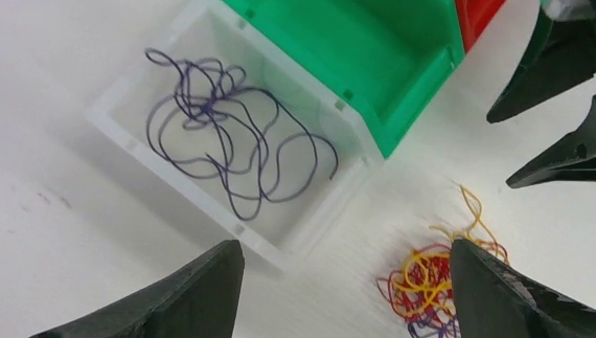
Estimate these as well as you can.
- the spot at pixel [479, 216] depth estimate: 40.0 centimeters
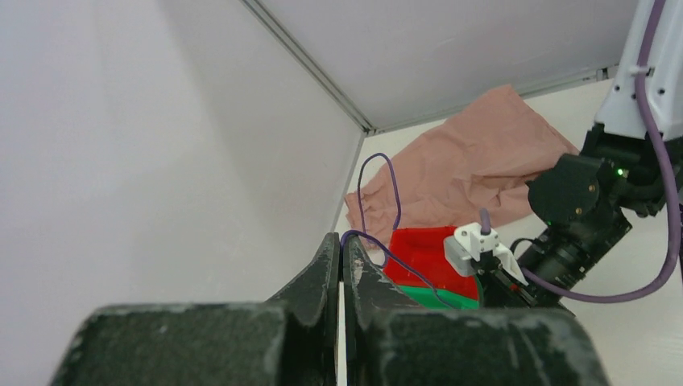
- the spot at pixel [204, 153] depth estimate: 74.7 centimeters
